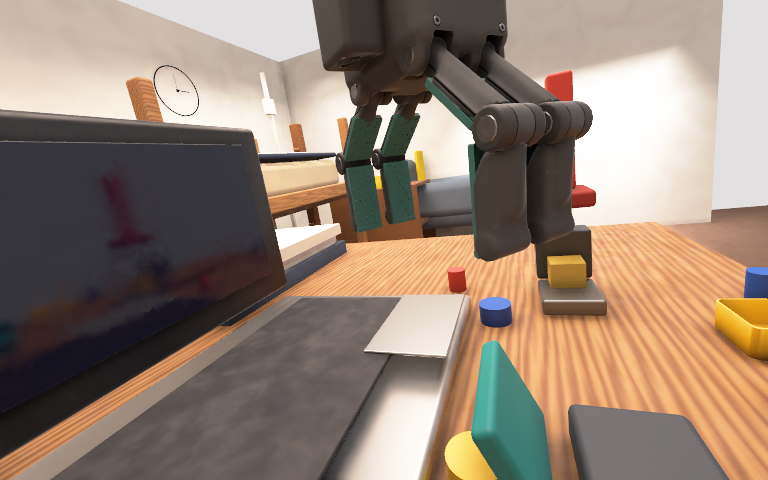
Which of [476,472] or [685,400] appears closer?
[476,472]

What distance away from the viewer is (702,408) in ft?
1.16

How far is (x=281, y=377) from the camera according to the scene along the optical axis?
0.44 m

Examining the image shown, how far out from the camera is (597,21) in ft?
10.79

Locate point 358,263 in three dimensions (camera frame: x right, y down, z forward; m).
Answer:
(-0.088, 0.081, 1.135)

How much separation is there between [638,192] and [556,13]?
6.767ft

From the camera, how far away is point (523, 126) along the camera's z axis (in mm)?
113

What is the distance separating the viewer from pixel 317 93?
14.710 ft

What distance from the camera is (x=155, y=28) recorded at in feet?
9.69

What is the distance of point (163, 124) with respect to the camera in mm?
562

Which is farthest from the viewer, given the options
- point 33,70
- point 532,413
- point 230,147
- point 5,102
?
point 33,70

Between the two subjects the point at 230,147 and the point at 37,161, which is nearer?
the point at 37,161

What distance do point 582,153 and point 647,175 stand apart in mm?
671

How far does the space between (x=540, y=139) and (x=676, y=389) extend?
435 mm

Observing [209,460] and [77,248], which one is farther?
[77,248]

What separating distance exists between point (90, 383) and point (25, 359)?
8.4cm

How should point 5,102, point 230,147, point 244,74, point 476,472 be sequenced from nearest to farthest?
point 476,472 → point 230,147 → point 5,102 → point 244,74

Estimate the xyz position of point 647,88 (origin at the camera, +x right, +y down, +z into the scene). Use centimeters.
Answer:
(263.5, -151.5, 328.5)

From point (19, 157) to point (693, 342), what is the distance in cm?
90.1

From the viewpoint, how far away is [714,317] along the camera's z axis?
51.1 centimetres

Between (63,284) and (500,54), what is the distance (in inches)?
21.66

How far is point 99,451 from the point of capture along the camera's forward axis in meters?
0.36

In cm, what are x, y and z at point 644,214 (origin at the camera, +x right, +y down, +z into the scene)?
(282.0, -27.6, 355.7)
